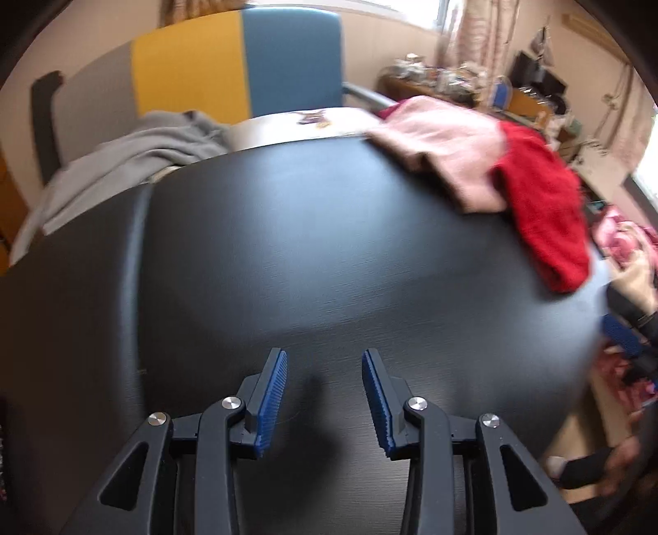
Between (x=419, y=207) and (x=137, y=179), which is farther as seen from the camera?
(x=137, y=179)

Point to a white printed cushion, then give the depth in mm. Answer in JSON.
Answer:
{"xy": [304, 123], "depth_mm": 604}

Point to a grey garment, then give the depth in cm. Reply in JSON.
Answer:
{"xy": [123, 164], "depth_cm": 44.2}

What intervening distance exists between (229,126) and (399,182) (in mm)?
660

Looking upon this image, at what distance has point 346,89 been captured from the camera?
766 mm

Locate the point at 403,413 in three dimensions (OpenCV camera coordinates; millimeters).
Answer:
(27, 42, 74)

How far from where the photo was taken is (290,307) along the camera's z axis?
21.0cm

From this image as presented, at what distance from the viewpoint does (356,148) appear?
38.6 cm

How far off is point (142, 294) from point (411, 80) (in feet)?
4.542

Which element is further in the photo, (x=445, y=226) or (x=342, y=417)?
(x=445, y=226)

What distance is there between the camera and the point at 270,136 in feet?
1.907

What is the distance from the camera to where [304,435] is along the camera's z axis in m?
0.152

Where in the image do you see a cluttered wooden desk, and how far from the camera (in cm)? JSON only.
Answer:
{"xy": [432, 82], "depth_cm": 85.9}

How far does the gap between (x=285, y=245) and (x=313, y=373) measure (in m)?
0.129

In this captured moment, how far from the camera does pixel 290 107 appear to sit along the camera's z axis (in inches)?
29.12

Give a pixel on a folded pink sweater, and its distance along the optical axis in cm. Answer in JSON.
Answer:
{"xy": [444, 144], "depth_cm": 33.5}

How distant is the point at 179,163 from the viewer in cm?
52.8

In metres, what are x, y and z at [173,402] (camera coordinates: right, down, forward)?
(-0.116, 0.090, 0.155)

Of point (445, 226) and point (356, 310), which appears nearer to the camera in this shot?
point (356, 310)

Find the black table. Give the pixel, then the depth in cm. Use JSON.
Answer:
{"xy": [312, 255], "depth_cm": 24.2}

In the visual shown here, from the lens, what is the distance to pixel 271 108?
2.350 ft

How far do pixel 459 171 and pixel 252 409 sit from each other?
1.257ft

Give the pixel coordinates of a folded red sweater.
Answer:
(542, 210)
